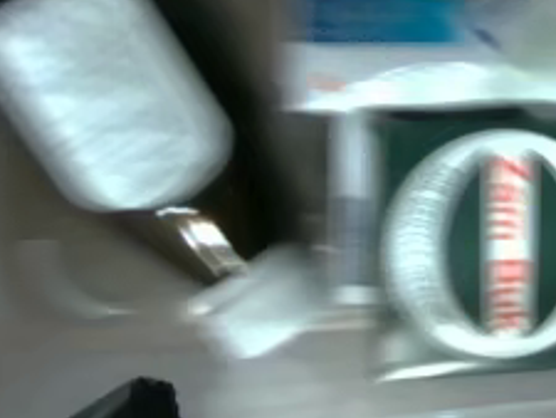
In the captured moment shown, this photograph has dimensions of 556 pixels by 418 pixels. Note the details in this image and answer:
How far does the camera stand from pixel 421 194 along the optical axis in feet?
0.613

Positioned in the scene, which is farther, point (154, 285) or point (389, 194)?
point (154, 285)

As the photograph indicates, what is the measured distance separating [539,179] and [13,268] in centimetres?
15.1

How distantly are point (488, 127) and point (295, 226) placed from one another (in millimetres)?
67

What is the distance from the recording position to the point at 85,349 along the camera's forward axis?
0.835 feet

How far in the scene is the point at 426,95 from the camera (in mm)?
179

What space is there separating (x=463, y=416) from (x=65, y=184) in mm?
138

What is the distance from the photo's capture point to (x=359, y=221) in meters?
0.195

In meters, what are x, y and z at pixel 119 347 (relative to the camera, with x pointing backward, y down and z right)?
(-0.254, 0.039, -0.043)

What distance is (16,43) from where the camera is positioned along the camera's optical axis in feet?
0.655

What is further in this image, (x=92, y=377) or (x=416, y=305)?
(x=92, y=377)

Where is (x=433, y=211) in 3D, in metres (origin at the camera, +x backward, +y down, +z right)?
(-0.188, 0.001, 0.037)

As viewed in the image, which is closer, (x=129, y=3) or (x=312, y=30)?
(x=312, y=30)

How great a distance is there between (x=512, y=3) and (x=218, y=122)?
0.077 m

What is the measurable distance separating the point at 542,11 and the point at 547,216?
0.163 ft

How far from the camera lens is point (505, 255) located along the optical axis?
0.623 ft

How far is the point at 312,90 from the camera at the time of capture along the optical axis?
0.180m

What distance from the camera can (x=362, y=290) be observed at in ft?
0.674

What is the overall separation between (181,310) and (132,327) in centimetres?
1.5

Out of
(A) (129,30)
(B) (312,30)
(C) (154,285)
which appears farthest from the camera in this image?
(C) (154,285)

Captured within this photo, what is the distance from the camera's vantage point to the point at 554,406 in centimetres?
25.3

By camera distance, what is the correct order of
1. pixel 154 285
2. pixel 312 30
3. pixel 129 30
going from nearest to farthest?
pixel 312 30
pixel 129 30
pixel 154 285

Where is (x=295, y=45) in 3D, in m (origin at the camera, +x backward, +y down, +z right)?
(-0.179, -0.036, 0.004)
